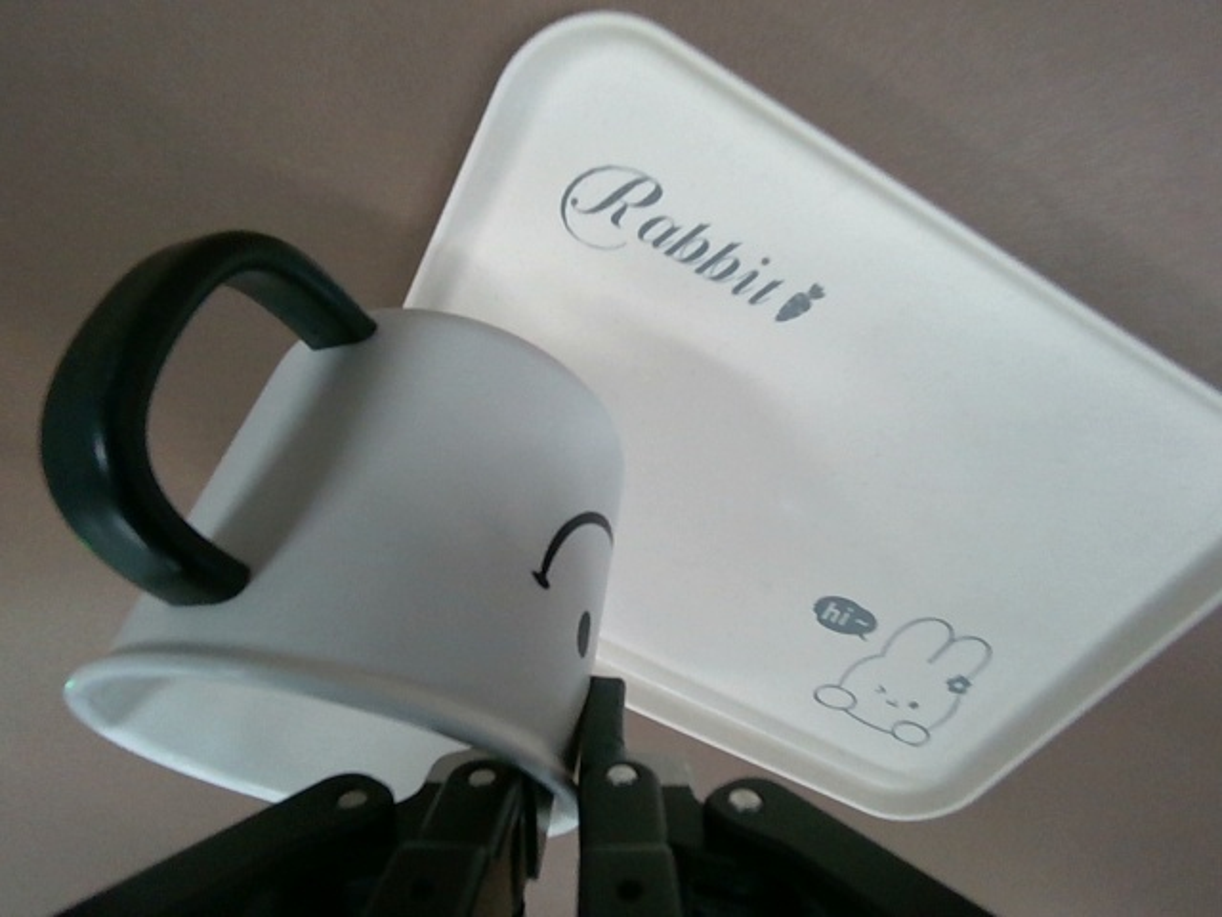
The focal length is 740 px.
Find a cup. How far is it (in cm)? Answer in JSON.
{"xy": [371, 602], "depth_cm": 11.9}
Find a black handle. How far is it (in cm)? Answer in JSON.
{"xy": [107, 495], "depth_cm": 9.3}
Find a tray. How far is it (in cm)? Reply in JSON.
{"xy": [923, 501], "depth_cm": 26.9}
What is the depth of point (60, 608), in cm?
32.2
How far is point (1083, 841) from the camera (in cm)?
34.9
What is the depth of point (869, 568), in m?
0.284
